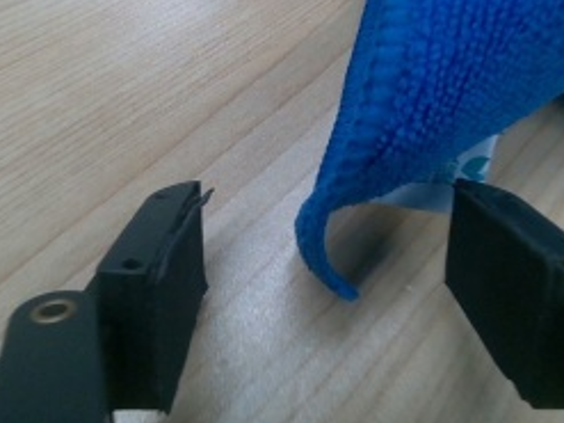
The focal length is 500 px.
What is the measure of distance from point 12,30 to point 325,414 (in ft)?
0.451

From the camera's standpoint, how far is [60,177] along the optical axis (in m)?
0.122

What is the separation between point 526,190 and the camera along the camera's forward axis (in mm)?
127

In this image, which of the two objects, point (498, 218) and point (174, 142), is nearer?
point (498, 218)

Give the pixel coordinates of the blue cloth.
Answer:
(521, 28)

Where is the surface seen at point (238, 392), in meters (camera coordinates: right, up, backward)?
(-0.009, -0.036, -0.101)

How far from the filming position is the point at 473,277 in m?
0.087

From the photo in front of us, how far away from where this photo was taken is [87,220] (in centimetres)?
11.7

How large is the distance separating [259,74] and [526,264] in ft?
0.303

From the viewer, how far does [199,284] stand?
4.03 inches

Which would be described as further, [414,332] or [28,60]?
[28,60]

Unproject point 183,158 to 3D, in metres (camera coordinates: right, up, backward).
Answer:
(-0.025, 0.014, -0.126)

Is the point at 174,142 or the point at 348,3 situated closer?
the point at 174,142

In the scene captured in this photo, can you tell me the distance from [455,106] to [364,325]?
0.051m

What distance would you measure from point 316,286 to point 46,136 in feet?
0.262

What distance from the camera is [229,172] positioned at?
4.91 inches

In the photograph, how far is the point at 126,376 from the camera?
0.070 meters

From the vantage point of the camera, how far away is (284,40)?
0.147 metres
